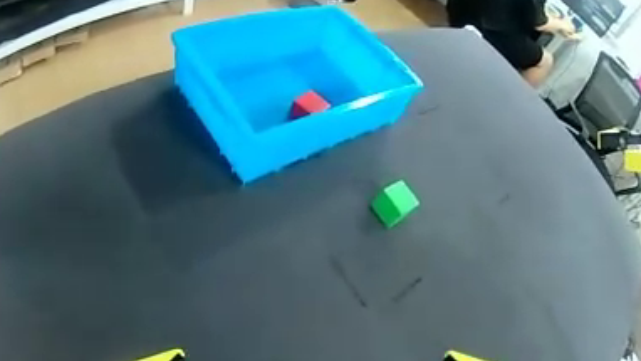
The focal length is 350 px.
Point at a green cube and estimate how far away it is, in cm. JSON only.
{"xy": [395, 202], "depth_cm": 32.3}
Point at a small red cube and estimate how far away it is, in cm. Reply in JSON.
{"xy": [309, 103], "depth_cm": 34.5}
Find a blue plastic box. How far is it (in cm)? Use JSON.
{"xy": [242, 68], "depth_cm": 38.1}
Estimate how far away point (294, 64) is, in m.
0.412
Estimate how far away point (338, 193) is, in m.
0.344
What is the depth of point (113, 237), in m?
0.262
